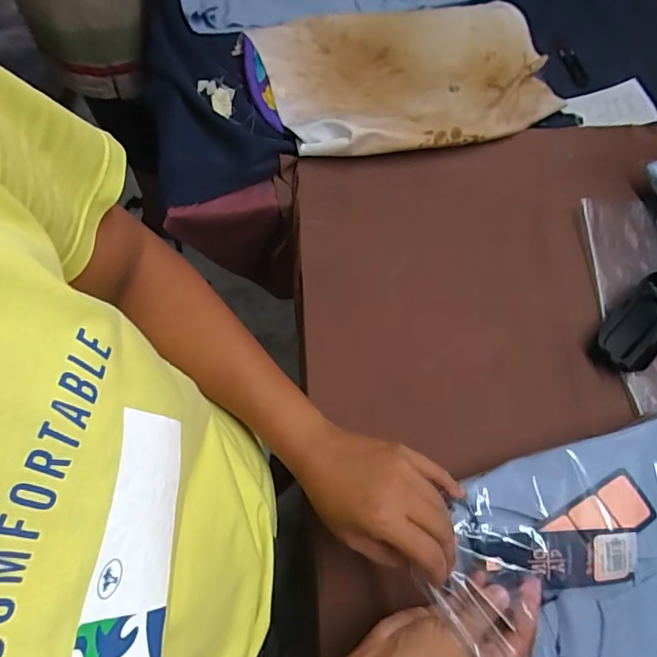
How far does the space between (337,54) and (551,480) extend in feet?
1.876

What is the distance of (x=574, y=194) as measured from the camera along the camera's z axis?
1.743ft

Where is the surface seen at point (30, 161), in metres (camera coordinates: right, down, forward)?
(-0.138, -0.078, 0.207)

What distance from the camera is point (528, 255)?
1.686ft

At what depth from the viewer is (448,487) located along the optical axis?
37.3 cm

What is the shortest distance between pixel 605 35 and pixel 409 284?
523 mm

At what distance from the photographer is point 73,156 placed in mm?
228

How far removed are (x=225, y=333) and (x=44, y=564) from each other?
0.681 feet

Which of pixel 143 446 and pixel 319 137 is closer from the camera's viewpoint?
pixel 143 446

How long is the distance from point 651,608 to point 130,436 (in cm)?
43.3

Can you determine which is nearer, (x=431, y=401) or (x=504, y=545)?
(x=504, y=545)

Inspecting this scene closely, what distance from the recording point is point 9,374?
0.479 ft

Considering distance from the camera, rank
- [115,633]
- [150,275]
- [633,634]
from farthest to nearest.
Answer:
[633,634] → [150,275] → [115,633]

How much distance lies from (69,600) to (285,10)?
884 millimetres

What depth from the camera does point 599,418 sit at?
1.573 ft

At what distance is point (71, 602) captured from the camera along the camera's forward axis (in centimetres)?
16.7

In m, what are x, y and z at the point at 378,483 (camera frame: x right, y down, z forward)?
(0.033, 0.103, 0.327)

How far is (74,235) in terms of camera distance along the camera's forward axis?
24.8 cm

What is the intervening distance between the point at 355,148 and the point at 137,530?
0.474 m

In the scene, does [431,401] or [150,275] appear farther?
[431,401]

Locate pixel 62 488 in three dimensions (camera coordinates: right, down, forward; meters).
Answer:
(-0.092, 0.055, 0.162)

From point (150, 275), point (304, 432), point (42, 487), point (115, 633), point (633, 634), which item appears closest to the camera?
point (42, 487)

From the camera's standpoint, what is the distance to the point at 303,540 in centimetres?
64.1
